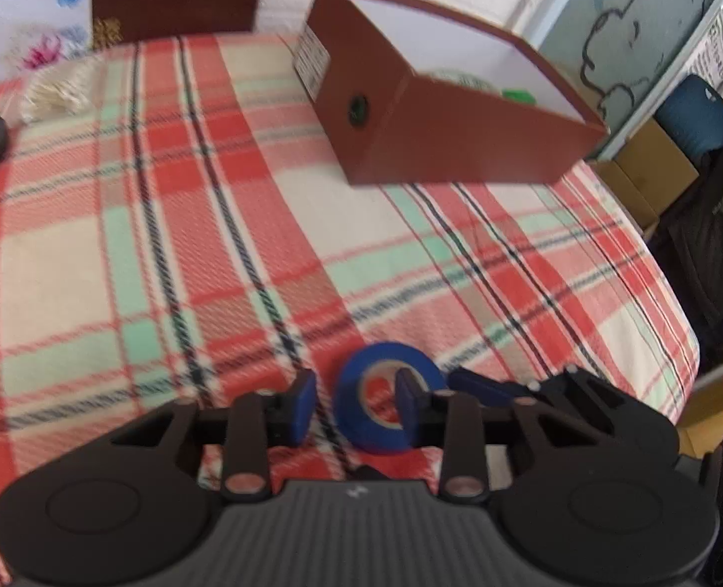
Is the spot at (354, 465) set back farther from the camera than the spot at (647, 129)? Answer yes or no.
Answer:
No.
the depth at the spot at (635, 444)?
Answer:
0.132 m.
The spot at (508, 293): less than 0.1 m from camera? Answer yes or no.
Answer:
No.
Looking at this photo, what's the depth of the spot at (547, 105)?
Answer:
0.373 m.
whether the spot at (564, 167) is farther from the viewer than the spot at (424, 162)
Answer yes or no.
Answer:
Yes.
